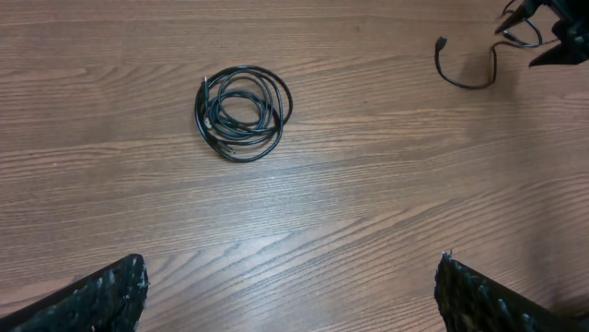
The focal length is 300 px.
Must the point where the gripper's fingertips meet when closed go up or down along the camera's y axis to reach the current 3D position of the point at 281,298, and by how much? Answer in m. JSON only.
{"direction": "down", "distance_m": 0.129}

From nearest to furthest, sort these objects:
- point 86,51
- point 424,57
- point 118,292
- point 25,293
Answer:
1. point 118,292
2. point 25,293
3. point 86,51
4. point 424,57

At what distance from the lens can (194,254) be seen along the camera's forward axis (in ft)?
1.197

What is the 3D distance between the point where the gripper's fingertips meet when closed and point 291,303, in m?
0.303

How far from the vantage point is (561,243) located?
0.485m

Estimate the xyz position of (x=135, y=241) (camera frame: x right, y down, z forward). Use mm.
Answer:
(-192, 90, 356)

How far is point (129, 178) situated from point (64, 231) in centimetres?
9.0

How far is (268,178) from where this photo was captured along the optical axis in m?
0.421

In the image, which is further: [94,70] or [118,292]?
[94,70]

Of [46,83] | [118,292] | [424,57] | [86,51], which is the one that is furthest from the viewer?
[424,57]

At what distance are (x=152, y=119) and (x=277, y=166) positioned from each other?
0.613ft

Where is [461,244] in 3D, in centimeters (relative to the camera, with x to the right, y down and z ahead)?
(24.9, 11.8, 44.6)

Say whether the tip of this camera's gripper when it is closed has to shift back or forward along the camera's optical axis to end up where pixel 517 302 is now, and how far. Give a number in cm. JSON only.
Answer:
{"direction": "back", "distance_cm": 3.0}

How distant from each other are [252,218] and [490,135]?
45.3 cm

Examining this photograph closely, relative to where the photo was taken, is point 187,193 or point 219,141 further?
point 219,141

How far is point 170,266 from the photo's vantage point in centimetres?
35.4

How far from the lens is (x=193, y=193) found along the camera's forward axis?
1.284ft

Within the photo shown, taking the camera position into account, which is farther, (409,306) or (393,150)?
(393,150)

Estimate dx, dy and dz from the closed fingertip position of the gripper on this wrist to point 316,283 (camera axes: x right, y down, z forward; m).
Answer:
(0.027, 0.116, 0.287)

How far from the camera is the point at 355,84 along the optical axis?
0.517m

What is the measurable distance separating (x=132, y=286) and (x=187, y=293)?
0.295 meters

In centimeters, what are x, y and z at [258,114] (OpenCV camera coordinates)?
(-5.7, -7.8, 45.5)

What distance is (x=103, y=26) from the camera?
45.6 centimetres

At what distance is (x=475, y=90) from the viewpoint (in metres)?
0.575

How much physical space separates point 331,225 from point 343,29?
1.213 feet

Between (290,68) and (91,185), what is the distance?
0.335m

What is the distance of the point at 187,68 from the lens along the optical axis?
1.505 ft
